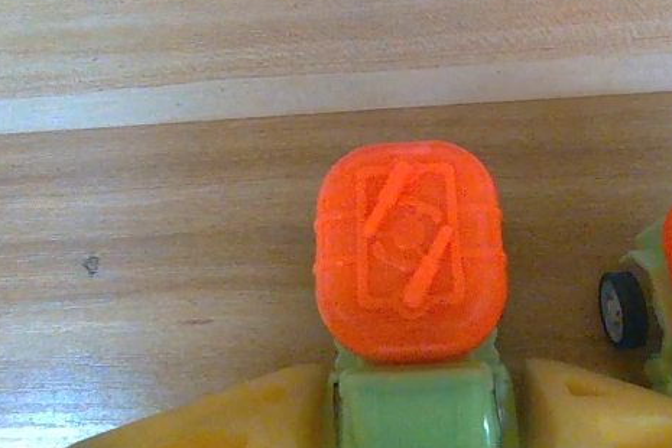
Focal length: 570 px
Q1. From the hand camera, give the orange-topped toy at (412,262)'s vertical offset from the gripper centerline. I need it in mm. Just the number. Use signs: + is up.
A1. 31

